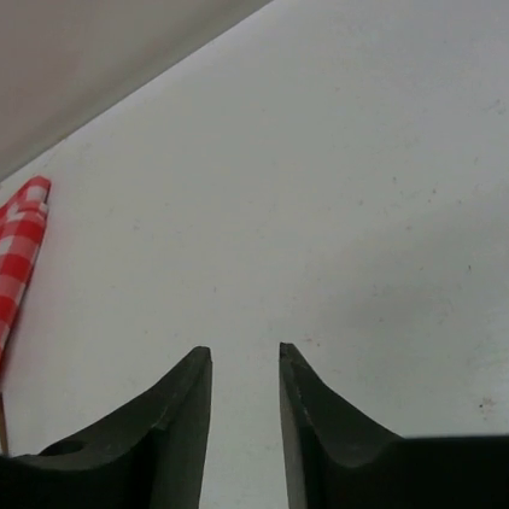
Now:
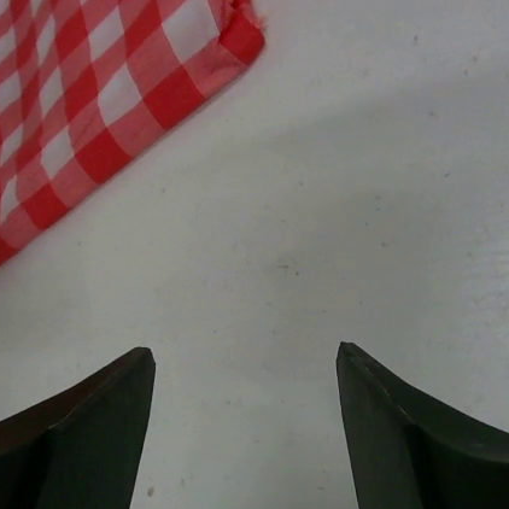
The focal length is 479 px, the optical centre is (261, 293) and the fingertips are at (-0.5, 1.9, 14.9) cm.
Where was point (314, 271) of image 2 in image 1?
[331, 342]
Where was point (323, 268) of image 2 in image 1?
[338, 339]
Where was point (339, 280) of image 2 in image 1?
[349, 347]
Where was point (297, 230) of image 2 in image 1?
[317, 313]
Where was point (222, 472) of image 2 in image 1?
[264, 506]
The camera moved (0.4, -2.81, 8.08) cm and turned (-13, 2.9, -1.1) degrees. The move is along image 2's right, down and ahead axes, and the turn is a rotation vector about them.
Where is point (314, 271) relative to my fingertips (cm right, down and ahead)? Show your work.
Match in image 1: (331, 342)
Lens distortion: small
Corrected for the turn = (331, 342) rotated by (13, -2.9, 1.1) degrees = (307, 234)
Parallax in y = 234 - 271 = -37 px
Pixels from centre = 234 - 293 = -59 px
Depth = (focal length * move down - pixels from centre * move ahead) / parallax = (479 * (-2.81) - (-59) * 8.08) / (-37) = (-1345.99 - (-476.72)) / (-37) = -869.27 / (-37) = 23.5 cm
Right of the camera = (x - centre x) * depth / focal length = (314 - 261) * 23.5 / 479 = 2.6 cm
Down from the camera = (y - centre y) * depth / focal length = (271 - 293) * 23.5 / 479 = -1.1 cm
Offset = (right, down, depth) - fingertips = (2.6, -1.1, 23.5) - (-0.5, 1.9, 14.9) = (3.1, -3.0, 8.6) cm
If I closed now, would that point be between the fingertips? no
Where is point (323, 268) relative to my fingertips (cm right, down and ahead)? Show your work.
Match in image 1: (338, 339)
Lens distortion: small
Corrected for the turn = (338, 339) rotated by (13, -2.9, 1.1) degrees = (314, 231)
Parallax in y = 231 - 268 = -37 px
Pixels from centre = 231 - 293 = -62 px
Depth = (focal length * move down - pixels from centre * move ahead) / parallax = (479 * (-2.81) - (-62) * 8.08) / (-37) = (-1345.99 - (-500.96)) / (-37) = -845.03 / (-37) = 22.8 cm
Right of the camera = (x - centre x) * depth / focal length = (323 - 261) * 22.8 / 479 = 3.0 cm
Down from the camera = (y - centre y) * depth / focal length = (268 - 293) * 22.8 / 479 = -1.2 cm
Offset = (right, down, depth) - fingertips = (3.0, -1.2, 22.8) - (-0.5, 1.9, 14.9) = (3.5, -3.1, 7.9) cm
If I closed now, would that point be between the fingertips? no
